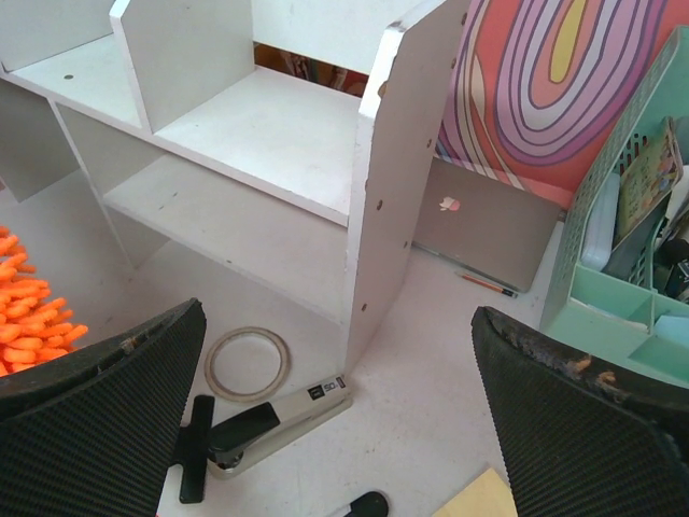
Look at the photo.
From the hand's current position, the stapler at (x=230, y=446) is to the left.
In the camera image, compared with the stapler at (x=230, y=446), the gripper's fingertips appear higher.
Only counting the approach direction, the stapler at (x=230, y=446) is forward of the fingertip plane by 3.0 centimetres.
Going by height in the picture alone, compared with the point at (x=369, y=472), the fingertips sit higher.
